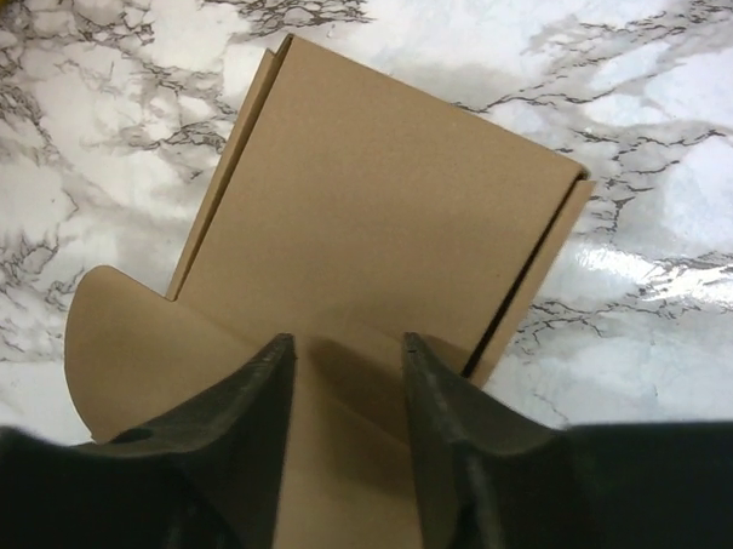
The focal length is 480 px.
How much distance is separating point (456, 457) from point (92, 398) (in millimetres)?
161

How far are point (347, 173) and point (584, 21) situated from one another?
12.2 centimetres

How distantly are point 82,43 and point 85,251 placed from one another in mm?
120

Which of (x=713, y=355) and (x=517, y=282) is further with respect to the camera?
(x=713, y=355)

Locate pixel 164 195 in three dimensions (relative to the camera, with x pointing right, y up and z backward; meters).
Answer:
(-0.108, 0.042, -0.254)

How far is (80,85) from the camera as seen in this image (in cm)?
27.3

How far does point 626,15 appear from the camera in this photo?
185mm

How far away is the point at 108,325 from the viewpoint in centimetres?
17.4

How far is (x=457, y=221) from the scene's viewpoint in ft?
0.473

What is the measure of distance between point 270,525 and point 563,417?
131mm

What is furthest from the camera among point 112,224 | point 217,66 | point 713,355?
point 112,224

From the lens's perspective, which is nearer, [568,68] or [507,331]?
[507,331]

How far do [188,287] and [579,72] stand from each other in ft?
0.568

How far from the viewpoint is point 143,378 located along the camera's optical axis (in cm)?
16.7

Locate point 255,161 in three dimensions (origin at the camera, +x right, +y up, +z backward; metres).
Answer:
(-0.038, 0.038, -0.161)

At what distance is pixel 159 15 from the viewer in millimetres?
256

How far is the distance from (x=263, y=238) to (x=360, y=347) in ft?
0.161

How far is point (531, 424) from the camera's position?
7.9 cm

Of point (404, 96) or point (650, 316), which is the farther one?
point (650, 316)

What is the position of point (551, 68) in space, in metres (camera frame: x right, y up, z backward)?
(0.075, 0.084, -0.193)

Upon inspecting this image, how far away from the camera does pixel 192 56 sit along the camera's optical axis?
24.9 cm

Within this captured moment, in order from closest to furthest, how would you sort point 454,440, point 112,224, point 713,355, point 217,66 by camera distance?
point 454,440 < point 713,355 < point 217,66 < point 112,224

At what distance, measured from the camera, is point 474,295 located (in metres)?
0.144
